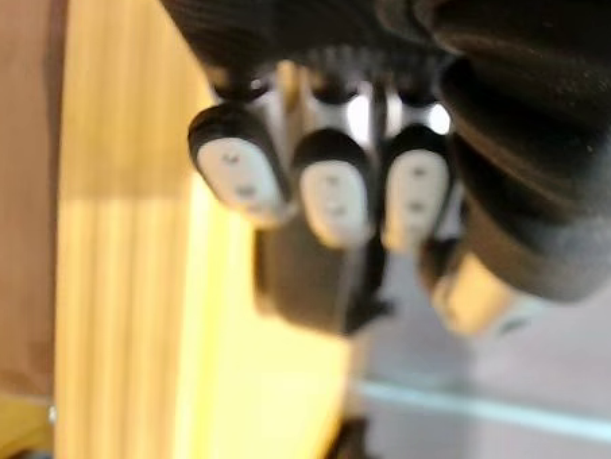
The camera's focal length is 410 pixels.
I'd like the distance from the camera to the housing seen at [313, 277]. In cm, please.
17.3 centimetres
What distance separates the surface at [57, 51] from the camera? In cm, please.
32.2 centimetres
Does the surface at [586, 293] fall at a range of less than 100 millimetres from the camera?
Yes
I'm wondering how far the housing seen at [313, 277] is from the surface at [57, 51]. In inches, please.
10.5 inches
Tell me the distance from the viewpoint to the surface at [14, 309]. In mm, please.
352 millimetres
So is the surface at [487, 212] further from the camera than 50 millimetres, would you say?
Yes
